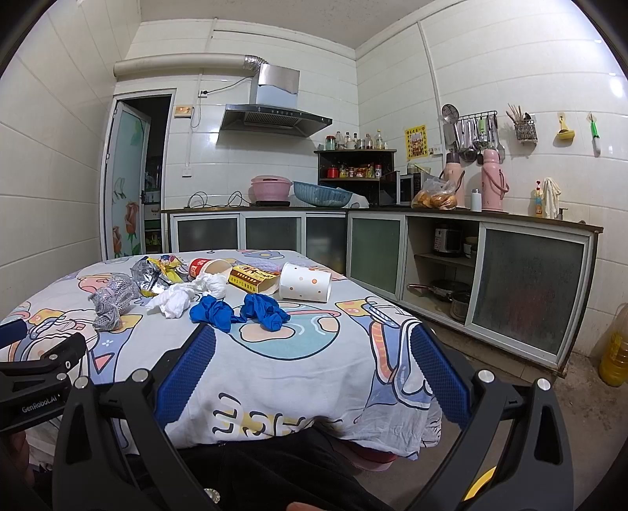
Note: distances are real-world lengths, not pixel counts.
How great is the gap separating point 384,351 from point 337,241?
172.8 cm

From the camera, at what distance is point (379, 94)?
2.17m

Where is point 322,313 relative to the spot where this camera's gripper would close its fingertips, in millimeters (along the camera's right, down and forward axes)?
(12, 56, 243)

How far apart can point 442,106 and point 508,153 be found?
72.3 cm

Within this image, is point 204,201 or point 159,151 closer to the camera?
point 204,201

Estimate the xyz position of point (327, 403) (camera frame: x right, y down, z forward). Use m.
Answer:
(0.015, 0.169, 0.239)

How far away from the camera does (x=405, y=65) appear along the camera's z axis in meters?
1.74

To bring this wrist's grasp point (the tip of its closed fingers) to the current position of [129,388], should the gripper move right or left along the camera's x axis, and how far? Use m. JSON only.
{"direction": "left", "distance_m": 0.068}

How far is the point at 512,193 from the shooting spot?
117.5cm

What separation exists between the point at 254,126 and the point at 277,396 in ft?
7.55

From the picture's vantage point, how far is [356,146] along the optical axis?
2.31 metres

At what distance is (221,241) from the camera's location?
158.1cm

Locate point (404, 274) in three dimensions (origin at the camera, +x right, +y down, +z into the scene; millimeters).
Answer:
(588, 123, 1495)

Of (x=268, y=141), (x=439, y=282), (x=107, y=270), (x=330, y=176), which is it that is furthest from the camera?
(x=330, y=176)

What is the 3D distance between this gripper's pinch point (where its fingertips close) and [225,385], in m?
0.16

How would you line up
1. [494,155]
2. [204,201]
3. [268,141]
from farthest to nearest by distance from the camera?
[268,141]
[204,201]
[494,155]

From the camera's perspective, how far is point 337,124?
241.6 centimetres

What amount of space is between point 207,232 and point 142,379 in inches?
63.83

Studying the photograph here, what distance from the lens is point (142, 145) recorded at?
6.401 ft

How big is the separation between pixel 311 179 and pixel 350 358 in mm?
2296

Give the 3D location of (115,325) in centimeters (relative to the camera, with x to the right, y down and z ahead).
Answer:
(-28.7, 10.2, 24.8)

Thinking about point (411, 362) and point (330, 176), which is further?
point (330, 176)

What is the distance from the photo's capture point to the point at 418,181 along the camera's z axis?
5.122 ft

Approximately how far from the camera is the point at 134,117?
5.503 feet

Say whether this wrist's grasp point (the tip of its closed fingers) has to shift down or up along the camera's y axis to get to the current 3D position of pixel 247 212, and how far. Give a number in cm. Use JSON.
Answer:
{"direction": "up", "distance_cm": 33.3}

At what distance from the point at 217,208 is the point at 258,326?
1392 millimetres

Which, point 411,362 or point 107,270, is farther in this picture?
point 107,270
